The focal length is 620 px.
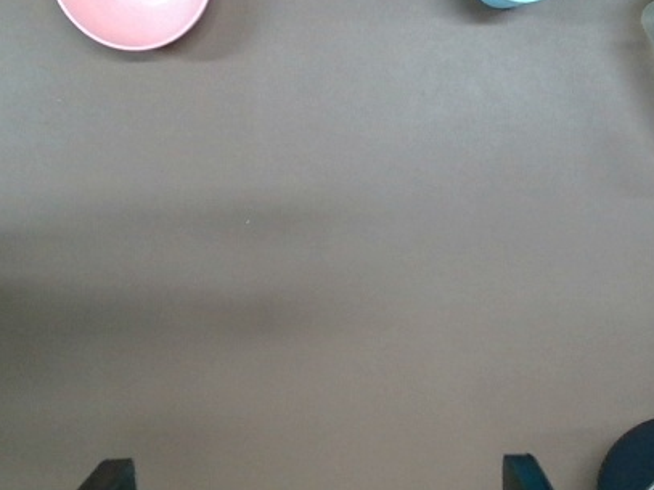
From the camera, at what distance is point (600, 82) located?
1.795 feet

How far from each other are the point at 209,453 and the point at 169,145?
0.310 metres

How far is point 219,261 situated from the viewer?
599 millimetres

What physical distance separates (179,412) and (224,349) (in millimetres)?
82

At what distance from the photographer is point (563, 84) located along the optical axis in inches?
21.62

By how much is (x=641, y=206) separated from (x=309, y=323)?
0.335 metres

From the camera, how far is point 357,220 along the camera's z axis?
584 millimetres

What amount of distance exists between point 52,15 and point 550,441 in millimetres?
622

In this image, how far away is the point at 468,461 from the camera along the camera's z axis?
2.053ft

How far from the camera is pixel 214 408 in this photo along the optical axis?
2.062 ft

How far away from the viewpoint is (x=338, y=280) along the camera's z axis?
596mm

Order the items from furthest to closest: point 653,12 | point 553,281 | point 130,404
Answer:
1. point 130,404
2. point 553,281
3. point 653,12

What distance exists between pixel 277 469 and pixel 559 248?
35.8cm

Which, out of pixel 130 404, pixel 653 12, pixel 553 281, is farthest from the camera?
pixel 130 404

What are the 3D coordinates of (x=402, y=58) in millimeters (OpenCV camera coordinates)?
(68, -168, 553)

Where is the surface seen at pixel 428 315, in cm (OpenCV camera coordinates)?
(9.8, 6.8, 59.8)

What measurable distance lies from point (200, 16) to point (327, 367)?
33.9cm

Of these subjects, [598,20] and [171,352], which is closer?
[598,20]

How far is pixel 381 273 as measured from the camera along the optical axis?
59.2cm

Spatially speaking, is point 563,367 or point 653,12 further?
point 563,367

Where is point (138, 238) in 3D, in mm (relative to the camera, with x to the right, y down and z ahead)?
(-177, -6, 598)

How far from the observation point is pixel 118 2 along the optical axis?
54.1 centimetres
